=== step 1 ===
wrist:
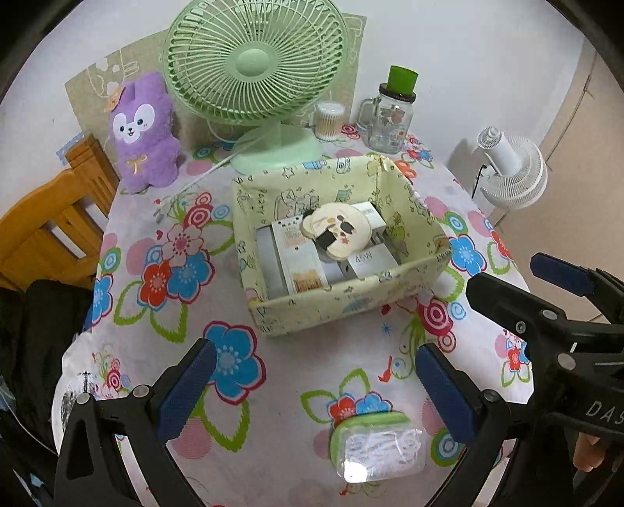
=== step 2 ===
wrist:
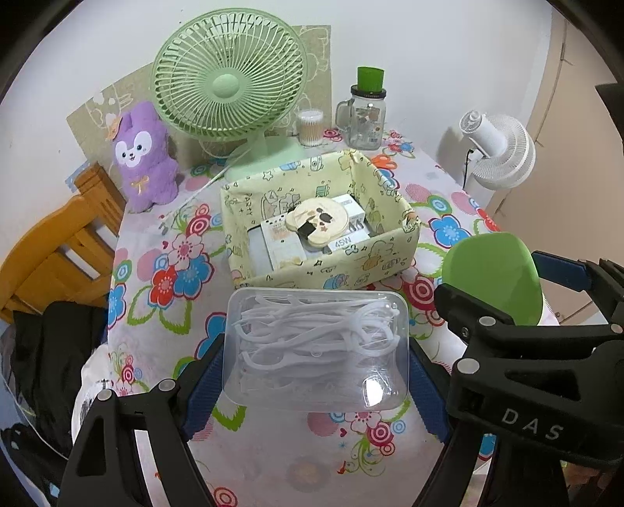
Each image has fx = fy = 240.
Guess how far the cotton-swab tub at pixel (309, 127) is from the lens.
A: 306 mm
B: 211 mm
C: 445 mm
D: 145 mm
C

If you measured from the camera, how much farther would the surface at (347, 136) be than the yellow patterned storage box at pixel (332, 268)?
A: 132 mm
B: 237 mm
B

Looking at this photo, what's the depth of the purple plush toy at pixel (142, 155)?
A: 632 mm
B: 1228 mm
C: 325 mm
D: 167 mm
C

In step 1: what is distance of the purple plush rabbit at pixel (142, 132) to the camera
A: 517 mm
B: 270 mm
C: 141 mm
B

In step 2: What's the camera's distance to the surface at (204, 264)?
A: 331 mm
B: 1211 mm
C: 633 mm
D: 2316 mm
A

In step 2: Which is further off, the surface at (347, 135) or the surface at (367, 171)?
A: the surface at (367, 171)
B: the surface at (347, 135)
B

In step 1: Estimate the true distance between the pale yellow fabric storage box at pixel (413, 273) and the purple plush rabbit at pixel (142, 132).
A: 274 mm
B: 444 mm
B

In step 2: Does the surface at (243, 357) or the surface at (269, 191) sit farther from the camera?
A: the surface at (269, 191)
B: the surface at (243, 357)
A

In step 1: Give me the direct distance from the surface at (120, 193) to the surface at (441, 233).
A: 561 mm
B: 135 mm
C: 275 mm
A

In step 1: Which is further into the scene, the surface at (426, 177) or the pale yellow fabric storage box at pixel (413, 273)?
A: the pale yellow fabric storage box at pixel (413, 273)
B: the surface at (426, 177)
B

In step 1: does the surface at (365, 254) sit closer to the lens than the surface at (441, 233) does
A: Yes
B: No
B

